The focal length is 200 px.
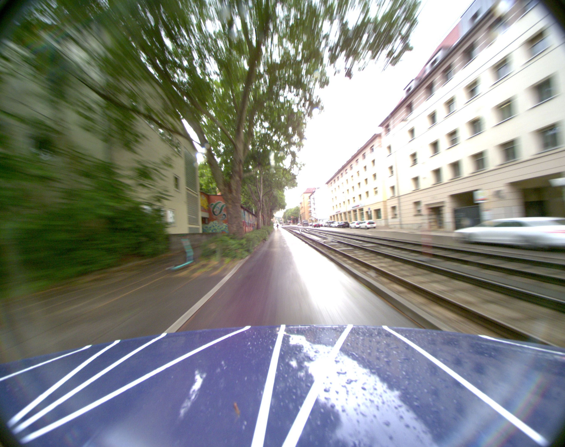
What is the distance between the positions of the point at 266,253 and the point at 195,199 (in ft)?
41.0

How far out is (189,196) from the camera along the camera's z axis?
1830cm

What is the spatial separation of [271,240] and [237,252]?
37.1 ft

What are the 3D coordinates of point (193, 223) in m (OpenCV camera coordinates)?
(-8.63, -0.18, 19.05)

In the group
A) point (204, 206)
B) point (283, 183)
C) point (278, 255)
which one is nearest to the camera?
point (278, 255)

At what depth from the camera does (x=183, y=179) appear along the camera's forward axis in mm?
16795

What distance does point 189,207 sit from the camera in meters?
18.3

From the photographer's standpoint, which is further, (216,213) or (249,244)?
(216,213)

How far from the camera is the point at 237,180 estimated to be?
10331mm

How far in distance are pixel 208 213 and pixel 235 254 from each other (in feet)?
57.1

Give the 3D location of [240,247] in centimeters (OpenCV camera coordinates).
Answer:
(-207, 102, 951)

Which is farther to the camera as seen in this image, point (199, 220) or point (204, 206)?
point (204, 206)

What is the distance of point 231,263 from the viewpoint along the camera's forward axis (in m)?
8.12

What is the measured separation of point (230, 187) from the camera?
34.2ft

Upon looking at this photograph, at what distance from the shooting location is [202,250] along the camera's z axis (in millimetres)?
8967

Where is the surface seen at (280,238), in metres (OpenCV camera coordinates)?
(-0.33, 1.45, 22.74)

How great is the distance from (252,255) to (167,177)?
28.5 feet

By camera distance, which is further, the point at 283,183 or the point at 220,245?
the point at 283,183

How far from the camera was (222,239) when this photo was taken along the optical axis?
34.5 ft

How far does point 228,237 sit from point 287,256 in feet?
10.6

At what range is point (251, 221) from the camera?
44.8 m

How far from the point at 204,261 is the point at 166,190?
7.74 metres

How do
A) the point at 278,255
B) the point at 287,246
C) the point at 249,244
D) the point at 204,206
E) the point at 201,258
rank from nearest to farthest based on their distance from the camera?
the point at 201,258 < the point at 249,244 < the point at 278,255 < the point at 287,246 < the point at 204,206
